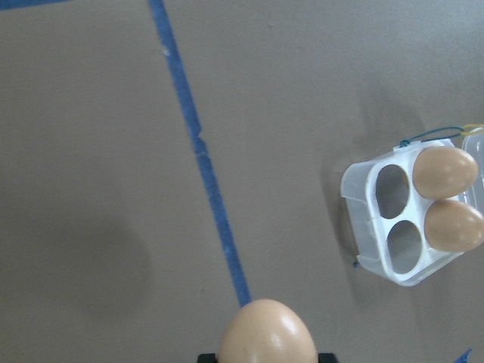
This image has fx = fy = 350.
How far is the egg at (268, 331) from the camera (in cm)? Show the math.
True size ≈ 3.7 cm
Opposite edges: (226, 331), (308, 331)
Size in pixels = 308 − 226 = 82 px
Distance = focal length × true size ÷ size in pixels = 350 × 3.7 ÷ 82 = 15.8 cm
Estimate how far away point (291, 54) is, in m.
0.27
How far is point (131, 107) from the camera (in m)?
0.22
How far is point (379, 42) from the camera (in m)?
0.31
